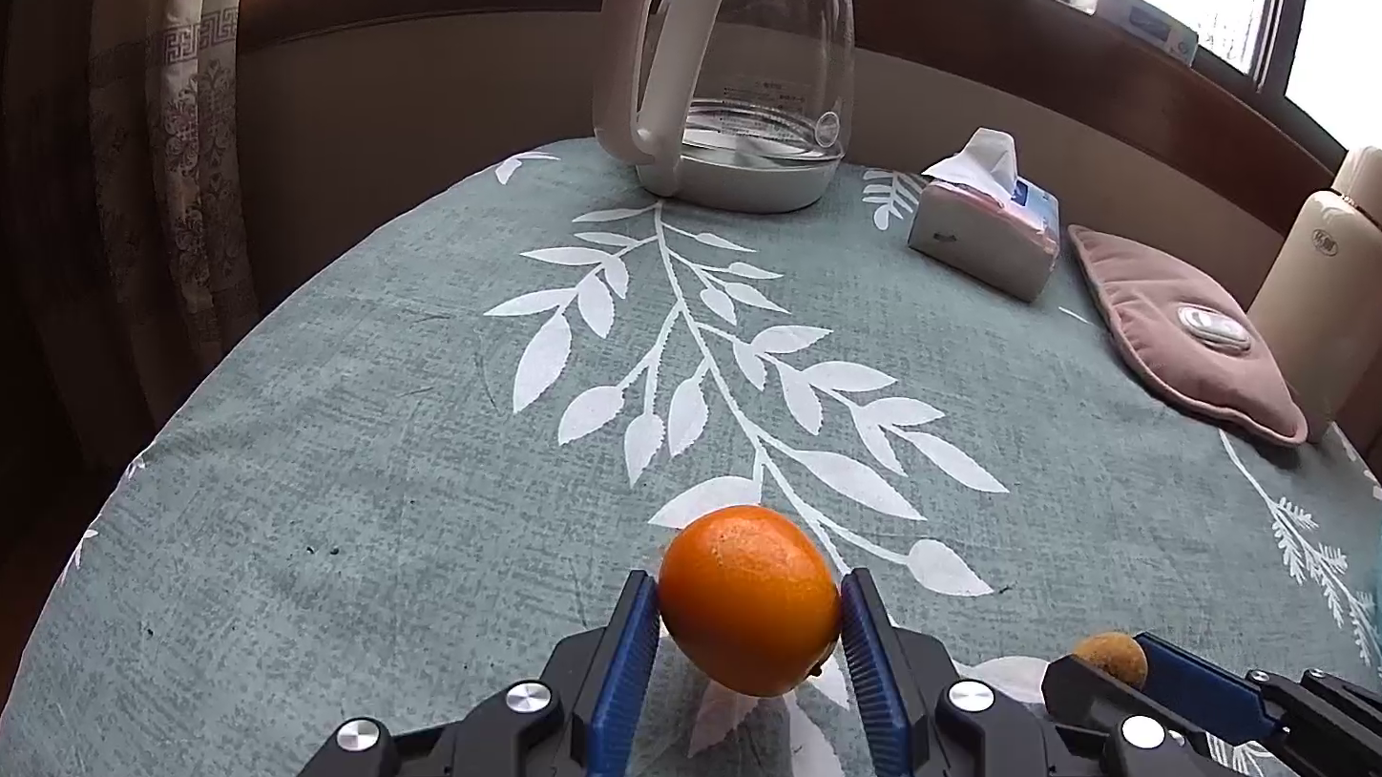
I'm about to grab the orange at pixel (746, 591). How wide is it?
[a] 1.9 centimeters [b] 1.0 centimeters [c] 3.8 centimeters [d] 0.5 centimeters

[c]

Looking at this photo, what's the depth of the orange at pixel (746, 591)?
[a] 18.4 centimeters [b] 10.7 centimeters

[b]

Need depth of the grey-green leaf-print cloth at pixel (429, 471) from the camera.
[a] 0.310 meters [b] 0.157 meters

[b]

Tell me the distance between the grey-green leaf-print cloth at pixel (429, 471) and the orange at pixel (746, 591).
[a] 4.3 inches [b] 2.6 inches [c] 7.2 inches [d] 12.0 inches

[a]

